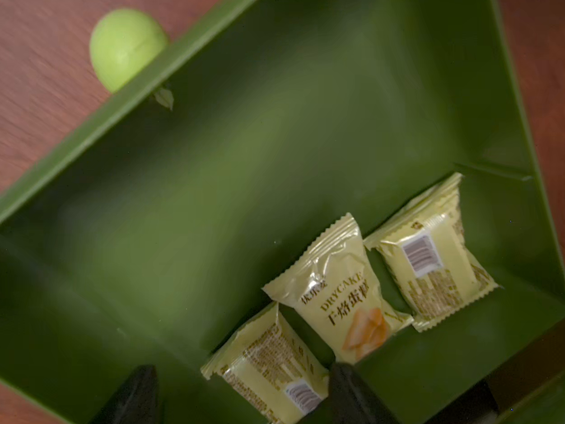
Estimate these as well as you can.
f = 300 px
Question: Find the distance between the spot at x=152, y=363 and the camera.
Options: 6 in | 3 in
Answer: 6 in

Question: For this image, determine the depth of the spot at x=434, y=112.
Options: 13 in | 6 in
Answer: 6 in

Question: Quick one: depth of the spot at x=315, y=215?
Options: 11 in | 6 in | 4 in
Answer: 6 in

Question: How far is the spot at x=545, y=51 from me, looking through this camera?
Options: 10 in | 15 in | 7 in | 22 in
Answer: 7 in

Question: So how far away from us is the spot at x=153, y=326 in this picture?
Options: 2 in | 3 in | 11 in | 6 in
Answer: 6 in

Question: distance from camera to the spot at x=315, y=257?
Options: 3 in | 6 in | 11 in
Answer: 6 in

